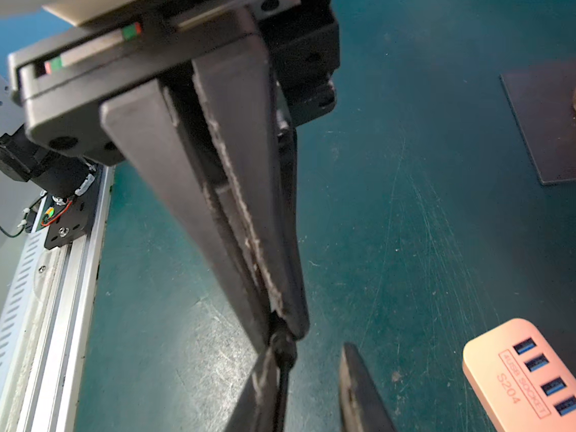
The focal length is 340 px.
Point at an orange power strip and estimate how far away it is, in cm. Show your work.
Location: (549, 422)
Edge pixels: (497, 430), (571, 374)
Size in the image = sqrt((571 - 497)^2 + (430 - 374)^2) = 93 px
True size ≈ 5.3 cm
Distance from the camera = focal length * true size / size in the image = 340 * 5.3 / 93 = 19.4 cm
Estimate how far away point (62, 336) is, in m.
0.388
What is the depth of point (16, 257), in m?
0.510
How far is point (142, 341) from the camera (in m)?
0.347
